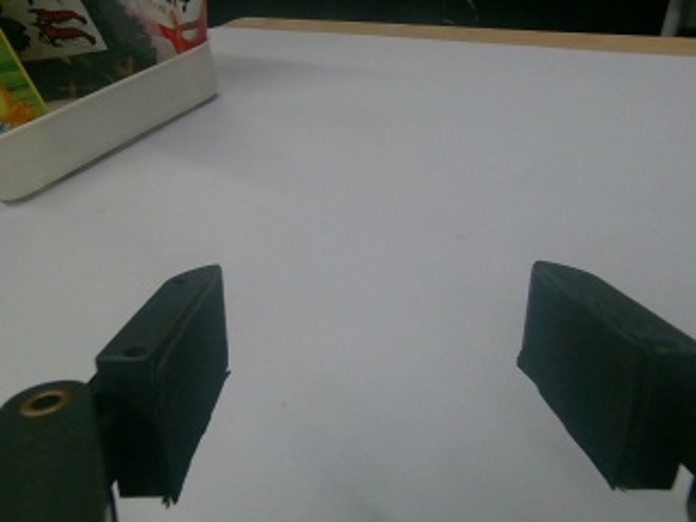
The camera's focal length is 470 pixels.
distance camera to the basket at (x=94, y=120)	362mm
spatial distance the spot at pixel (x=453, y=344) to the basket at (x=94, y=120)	327mm
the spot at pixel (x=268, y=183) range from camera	310mm
